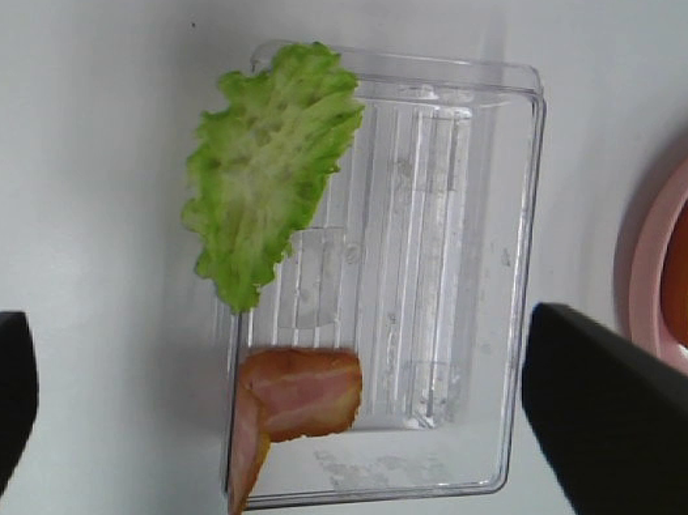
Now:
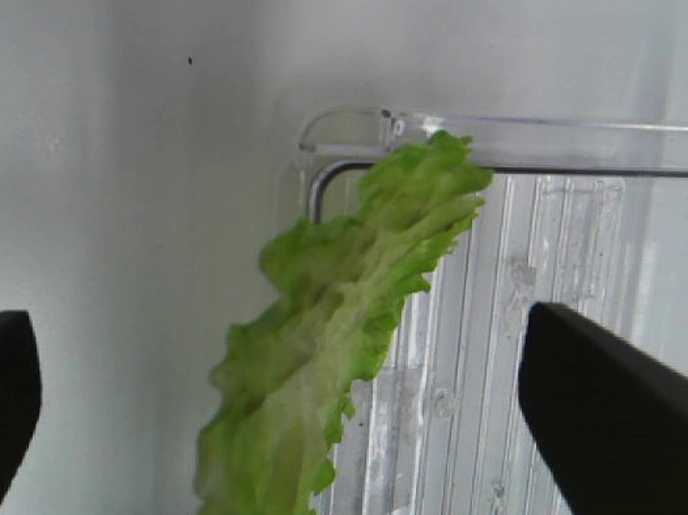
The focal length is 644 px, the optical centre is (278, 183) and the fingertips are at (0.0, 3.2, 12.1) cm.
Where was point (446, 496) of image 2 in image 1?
[357, 320]
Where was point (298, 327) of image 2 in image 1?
[241, 138]
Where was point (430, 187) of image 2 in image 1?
[319, 79]
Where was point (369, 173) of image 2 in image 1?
[274, 57]
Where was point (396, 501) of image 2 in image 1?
[322, 320]
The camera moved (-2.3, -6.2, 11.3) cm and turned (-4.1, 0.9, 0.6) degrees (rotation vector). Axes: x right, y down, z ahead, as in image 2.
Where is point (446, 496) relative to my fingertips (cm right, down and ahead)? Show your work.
Same point in image 1: (357, 320)
Lens distortion: small
Without the rotation = (357, 320) rotated by (4.1, -0.9, -0.6) degrees = (347, 272)
Parallax in y = 272 - 496 = -224 px
Pixels from centre = 272 - 183 = 89 px
Depth = (focal length * move down - pixels from centre * move ahead) / parallax = (644 * (-6.2) - 89 * 11.3) / (-224) = (-3992.8 - 1005.7) / (-224) = -4998.5 / (-224) = 22.3 cm
Right of the camera: about 5.7 cm
Down from the camera: about 10.7 cm
Offset = (right, down, depth) - fingertips = (5.7, 10.7, 22.3) - (0.0, 3.2, 12.1) = (5.7, 7.5, 10.2) cm
If I closed now, would that point be between the fingertips? no
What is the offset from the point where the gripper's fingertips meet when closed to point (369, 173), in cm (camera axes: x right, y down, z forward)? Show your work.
Same point in image 1: (274, 57)
Lens distortion: small
Without the rotation = (274, 57) rotated by (4.1, -0.9, -0.6) degrees = (262, 8)
Parallax in y = 8 - 173 = -165 px
Pixels from centre = 8 - 183 = -175 px
Depth = (focal length * move down - pixels from centre * move ahead) / parallax = (644 * (-6.2) - (-175) * 11.3) / (-165) = (-3992.8 - (-1977.5)) / (-165) = -2015.3 / (-165) = 12.2 cm
Right of the camera = (x - centre x) * depth / focal length = (369 - 278) * 12.2 / 644 = 1.7 cm
Down from the camera = (y - centre y) * depth / focal length = (173 - 183) * 12.2 / 644 = -0.2 cm
Offset = (right, down, depth) - fingertips = (1.7, -0.2, 12.2) - (0.0, 3.2, 12.1) = (1.7, -3.4, 0.1) cm
If I closed now, would that point be between the fingertips? no
